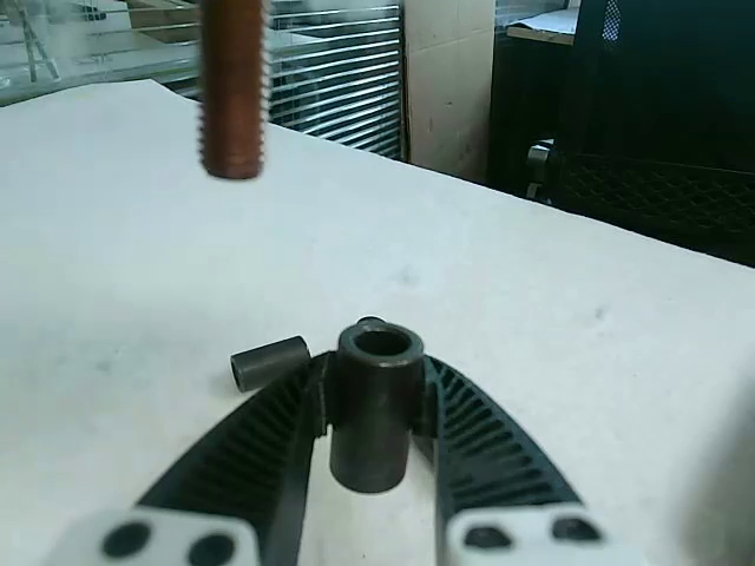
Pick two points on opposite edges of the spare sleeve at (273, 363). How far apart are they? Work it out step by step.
Physical span: about 3.6 cm
Edge pixels: (234, 375), (309, 353)
Span in the image = sqrt((309 - 234)^2 + (375 - 353)^2) = 78 px
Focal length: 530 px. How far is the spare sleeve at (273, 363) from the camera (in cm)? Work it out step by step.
Depth = focal length * physical span / span in the image = 530 * 3.6 / 78 = 24.5 cm
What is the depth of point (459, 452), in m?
0.10
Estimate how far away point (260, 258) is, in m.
0.35
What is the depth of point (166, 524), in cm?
7.5
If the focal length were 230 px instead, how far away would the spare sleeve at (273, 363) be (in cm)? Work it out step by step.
Depth = focal length * physical span / span in the image = 230 * 3.6 / 78 = 10.6 cm
